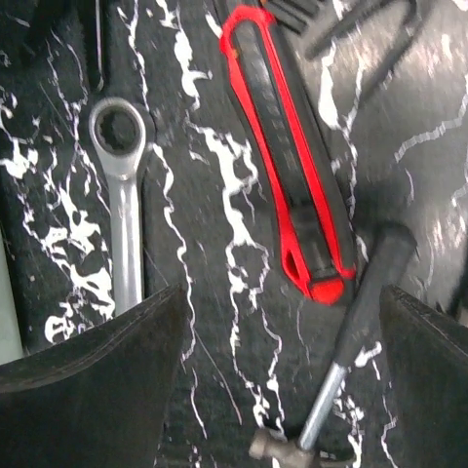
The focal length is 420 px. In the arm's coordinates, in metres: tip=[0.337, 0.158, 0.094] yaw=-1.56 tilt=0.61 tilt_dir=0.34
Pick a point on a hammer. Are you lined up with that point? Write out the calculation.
Hammer: at (356, 326)
Going straight down, the gripper lands at: (295, 239)
Error right in the image ≈ 0.030 m
Error up in the image ≈ -0.047 m
Image right, in the arm's axes = (cos(yaw), sin(yaw)) = (cos(-1.56), sin(-1.56)) = (0.011, -1.000)
Image up, in the arm's axes = (-sin(yaw), cos(yaw)) = (1.000, 0.011)
Move = error right × image right + error up × image up = 0.030 × (0.011, -1.000) + (-0.047) × (1.000, 0.011) = (-0.047, -0.031) m
New position = tip + move = (0.337, 0.158) + (-0.047, -0.031) = (0.290, 0.127) m
Length of the move = √((-0.047)² + (-0.031)²) = 0.056 m
Lined up (within 0.02 m)? 0.056 ≥ 0.02, so no
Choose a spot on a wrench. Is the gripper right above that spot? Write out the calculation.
Wrench: at (117, 122)
Going straight down, the gripper lands at: (295, 239)
Error right in the image ≈ -0.097 m
Error up in the image ≈ 0.055 m
Image right, in the arm's axes = (cos(yaw), sin(yaw)) = (cos(-1.56), sin(-1.56)) = (0.011, -1.000)
Image up, in the arm's axes = (-sin(yaw), cos(yaw)) = (1.000, 0.011)
Move = error right × image right + error up × image up = -0.097 × (0.011, -1.000) + 0.055 × (1.000, 0.011) = (0.054, 0.098) m
New position = tip + move = (0.337, 0.158) + (0.054, 0.098) = (0.391, 0.256) m
Length of the move = √(0.054² + 0.098²) = 0.112 m
Lined up (within 0.02 m)? 0.112 ≥ 0.02, so no
